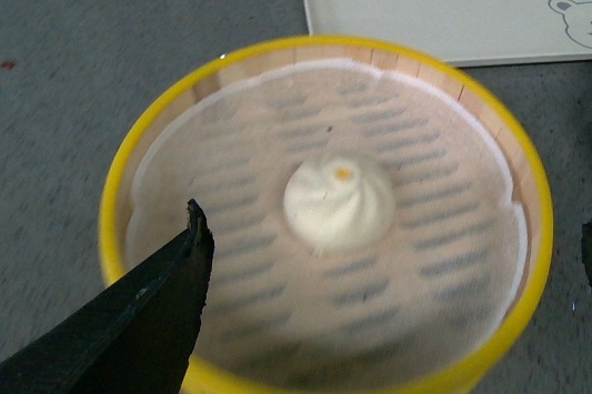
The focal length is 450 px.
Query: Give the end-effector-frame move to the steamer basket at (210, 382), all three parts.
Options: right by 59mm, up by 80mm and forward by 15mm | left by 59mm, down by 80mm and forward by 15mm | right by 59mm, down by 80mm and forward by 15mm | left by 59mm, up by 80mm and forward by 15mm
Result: left by 59mm, down by 80mm and forward by 15mm
